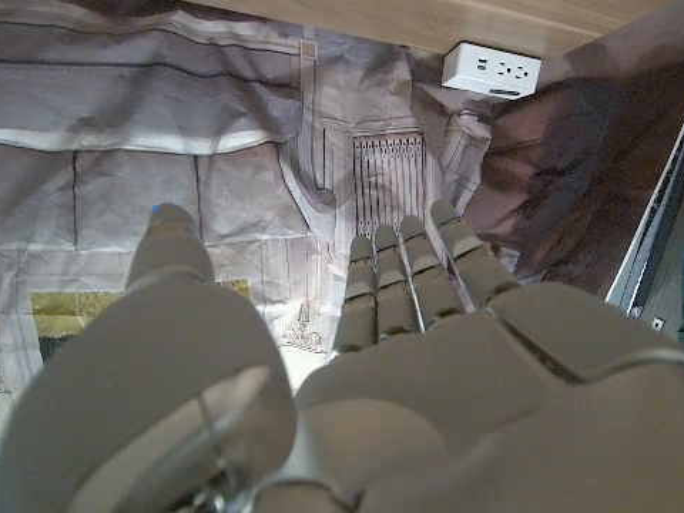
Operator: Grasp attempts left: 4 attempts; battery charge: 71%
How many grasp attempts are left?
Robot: There are 4 grasp attempts left.
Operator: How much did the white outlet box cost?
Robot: Can't tell from the photo
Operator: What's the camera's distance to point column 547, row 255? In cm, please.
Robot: about 61.7cm
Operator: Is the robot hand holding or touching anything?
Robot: The hand looks empty and doesn't appear to be holding anything.
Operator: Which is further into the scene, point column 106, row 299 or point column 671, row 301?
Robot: point column 671, row 301
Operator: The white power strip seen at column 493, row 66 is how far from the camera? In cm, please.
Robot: about 48.3cm
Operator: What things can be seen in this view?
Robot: Robot hand, printed creased sheet, white outlet box, wooden surface
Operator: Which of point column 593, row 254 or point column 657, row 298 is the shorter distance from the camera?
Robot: point column 593, row 254
